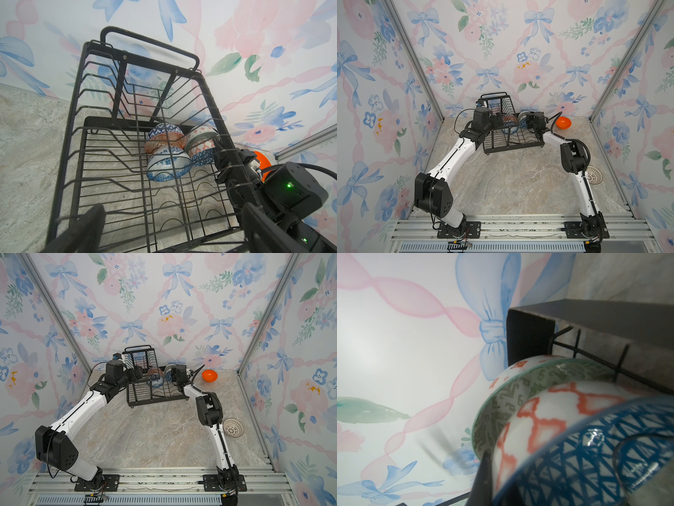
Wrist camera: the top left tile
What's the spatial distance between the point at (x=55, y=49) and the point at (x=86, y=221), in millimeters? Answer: 385 mm
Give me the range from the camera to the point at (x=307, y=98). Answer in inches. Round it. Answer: 18 in
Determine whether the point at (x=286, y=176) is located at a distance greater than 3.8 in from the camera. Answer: Yes
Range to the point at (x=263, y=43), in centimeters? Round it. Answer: 32 cm
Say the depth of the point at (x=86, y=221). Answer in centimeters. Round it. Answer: 8 cm
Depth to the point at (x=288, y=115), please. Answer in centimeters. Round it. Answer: 50 cm
